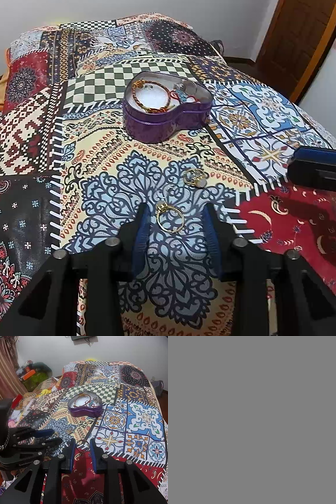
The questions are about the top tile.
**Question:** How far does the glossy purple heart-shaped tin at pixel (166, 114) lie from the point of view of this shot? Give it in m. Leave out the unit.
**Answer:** 0.157

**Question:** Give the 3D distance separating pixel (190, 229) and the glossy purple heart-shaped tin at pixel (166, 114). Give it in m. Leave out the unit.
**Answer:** 0.100

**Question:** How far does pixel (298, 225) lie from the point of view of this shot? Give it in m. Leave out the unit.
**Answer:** 0.103

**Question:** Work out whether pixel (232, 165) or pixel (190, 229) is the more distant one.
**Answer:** pixel (232, 165)

